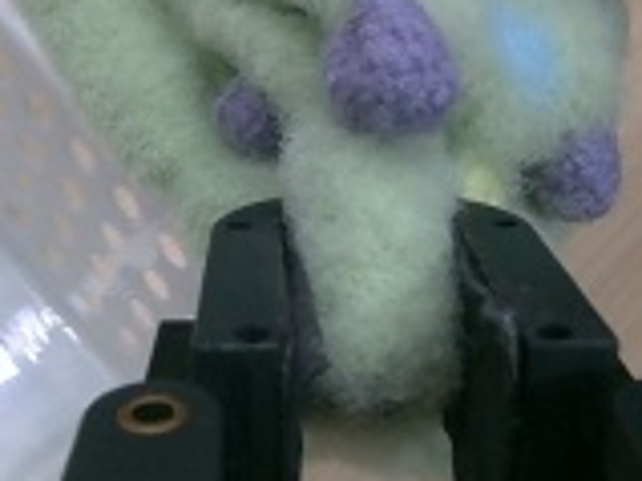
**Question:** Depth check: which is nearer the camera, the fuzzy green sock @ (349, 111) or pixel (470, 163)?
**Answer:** The fuzzy green sock @ (349, 111).

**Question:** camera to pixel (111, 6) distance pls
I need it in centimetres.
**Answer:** 10.4 cm.

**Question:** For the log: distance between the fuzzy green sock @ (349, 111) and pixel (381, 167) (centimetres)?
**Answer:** 0.7 cm.

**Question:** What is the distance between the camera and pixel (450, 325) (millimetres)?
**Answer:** 91 mm.

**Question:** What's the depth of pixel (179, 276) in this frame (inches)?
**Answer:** 7.6 in.

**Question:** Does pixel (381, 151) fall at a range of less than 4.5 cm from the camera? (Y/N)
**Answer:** N.

